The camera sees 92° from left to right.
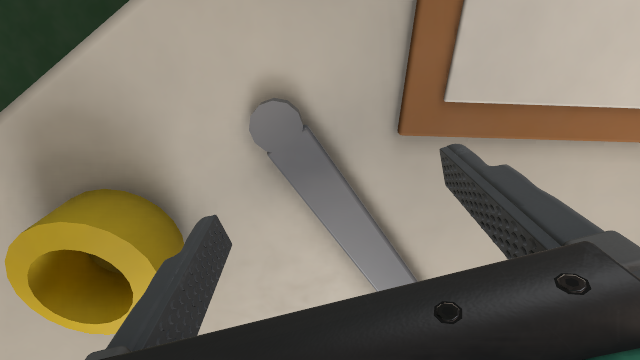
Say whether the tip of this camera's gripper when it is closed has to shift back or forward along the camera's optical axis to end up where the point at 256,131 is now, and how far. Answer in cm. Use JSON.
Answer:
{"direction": "forward", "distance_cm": 5.4}

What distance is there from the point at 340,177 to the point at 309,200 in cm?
2.9

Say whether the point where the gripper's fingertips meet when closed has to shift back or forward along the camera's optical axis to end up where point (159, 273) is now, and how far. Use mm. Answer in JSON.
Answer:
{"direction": "back", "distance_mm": 32}

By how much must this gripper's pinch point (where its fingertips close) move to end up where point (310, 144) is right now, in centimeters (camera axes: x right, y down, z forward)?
(-1.1, -3.4, 5.9)

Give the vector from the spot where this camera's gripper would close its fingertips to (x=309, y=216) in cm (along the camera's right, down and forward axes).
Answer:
(-1.3, 2.0, 9.5)

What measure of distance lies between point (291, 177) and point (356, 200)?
52 millimetres

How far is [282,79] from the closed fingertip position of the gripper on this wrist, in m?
0.10

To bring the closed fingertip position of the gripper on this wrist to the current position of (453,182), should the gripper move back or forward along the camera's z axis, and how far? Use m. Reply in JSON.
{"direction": "back", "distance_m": 0.018}

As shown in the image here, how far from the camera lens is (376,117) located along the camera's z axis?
0.707ft

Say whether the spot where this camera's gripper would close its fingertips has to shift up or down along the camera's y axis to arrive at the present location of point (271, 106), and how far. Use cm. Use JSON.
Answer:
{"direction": "up", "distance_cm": 5.7}

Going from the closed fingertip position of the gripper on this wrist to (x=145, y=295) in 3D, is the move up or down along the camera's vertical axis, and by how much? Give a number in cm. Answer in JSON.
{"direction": "down", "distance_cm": 3.2}

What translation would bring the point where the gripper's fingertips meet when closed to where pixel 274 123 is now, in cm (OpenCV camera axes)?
(-3.4, -4.7, 5.2)

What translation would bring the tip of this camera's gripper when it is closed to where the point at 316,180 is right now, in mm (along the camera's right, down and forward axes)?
(-7, -9, 71)

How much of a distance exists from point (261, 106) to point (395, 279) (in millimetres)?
180

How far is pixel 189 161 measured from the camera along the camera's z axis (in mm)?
225

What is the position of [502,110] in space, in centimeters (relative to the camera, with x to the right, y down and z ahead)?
(12.2, -4.7, 20.8)

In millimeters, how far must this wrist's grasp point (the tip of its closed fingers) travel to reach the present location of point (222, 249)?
57

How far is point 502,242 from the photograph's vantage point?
0.10 meters

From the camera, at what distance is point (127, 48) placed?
7.55 inches

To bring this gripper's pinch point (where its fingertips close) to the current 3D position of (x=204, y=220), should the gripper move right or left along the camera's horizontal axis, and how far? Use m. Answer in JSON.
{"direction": "left", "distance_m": 0.060}
